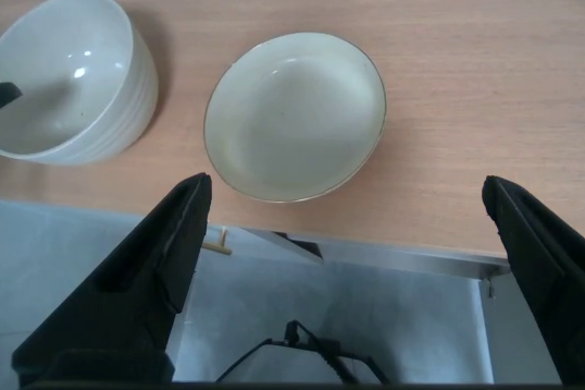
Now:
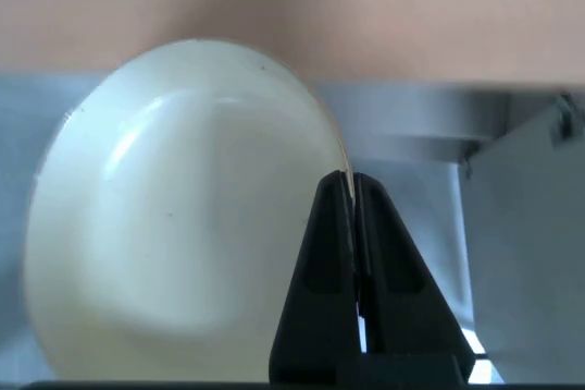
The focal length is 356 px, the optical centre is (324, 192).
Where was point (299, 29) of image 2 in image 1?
[363, 204]
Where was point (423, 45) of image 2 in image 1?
[468, 226]
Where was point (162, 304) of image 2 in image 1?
out of view
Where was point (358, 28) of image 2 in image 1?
[412, 208]
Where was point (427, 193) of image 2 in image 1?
[448, 306]
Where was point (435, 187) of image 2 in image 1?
[456, 301]
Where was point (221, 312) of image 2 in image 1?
out of view
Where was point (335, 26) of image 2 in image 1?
[393, 204]
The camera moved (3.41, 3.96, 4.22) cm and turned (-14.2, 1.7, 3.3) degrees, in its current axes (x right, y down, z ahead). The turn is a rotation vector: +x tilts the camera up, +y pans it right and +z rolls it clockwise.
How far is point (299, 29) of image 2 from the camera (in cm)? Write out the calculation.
Match in image 1: (363, 204)
Lens distortion: small
With the camera's turn undone = (363, 204) rotated by (14.2, -1.7, -3.3) degrees = (351, 113)
Shift in y = 113 − 29 = 84 px
Pixels from centre = 113 − 192 = -79 px
Depth = (focal length × move down − pixels from centre × move ahead) ÷ shift = (356 × 3.96 − (-79) × 4.22) ÷ 84 = (1409.76 − (-333.38)) ÷ 84 = 1743.14 ÷ 84 = 20.8 cm
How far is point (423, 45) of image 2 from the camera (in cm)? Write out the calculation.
Match in image 1: (468, 226)
Lens distortion: small
With the camera's turn undone = (468, 226) rotated by (14.2, -1.7, -3.3) degrees = (456, 129)
Shift in y = 129 − 45 = 84 px
Pixels from centre = 129 − 192 = -63 px
Depth = (focal length × move down − pixels from centre × move ahead) ÷ shift = (356 × 3.96 − (-63) × 4.22) ÷ 84 = (1409.76 − (-265.86)) ÷ 84 = 1675.62 ÷ 84 = 19.9 cm
